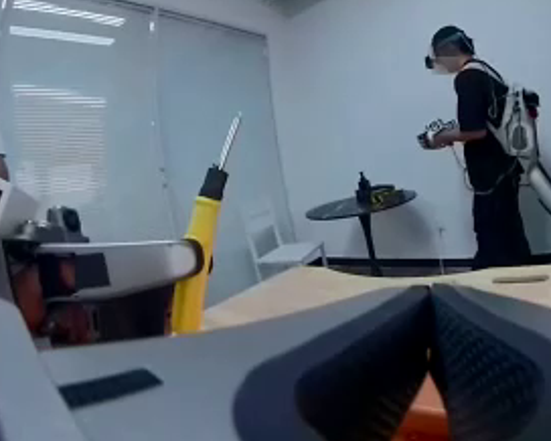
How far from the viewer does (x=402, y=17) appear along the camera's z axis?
6.142ft

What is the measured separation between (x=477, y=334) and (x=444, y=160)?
218.5 centimetres

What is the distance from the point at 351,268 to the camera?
2.779 meters

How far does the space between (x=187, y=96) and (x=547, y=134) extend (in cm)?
262.2

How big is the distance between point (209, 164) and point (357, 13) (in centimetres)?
172.9

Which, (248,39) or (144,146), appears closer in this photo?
(144,146)

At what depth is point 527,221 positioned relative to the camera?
1.586 meters

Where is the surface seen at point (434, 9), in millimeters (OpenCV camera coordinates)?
(1030, -1535, 1664)

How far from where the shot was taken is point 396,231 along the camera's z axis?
236.1cm

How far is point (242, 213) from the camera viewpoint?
2.512 meters

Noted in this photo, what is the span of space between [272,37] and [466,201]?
2347mm

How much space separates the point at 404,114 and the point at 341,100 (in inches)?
23.54

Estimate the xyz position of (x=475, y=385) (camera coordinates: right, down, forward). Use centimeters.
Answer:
(5.0, 5.2, 7.5)

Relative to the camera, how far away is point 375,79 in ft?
7.070

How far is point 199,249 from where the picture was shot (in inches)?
8.76

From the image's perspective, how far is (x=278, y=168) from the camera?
2.937 metres

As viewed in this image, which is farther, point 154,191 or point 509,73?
point 154,191

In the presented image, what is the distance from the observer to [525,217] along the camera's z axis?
1.589 metres

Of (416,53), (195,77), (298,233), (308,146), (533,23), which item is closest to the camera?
(533,23)

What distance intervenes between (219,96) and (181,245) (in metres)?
2.562

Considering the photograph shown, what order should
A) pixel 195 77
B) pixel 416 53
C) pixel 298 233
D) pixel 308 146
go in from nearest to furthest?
pixel 416 53, pixel 195 77, pixel 308 146, pixel 298 233

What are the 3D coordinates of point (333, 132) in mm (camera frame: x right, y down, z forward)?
(454, -735, 2548)

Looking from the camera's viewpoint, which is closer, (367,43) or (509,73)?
(509,73)
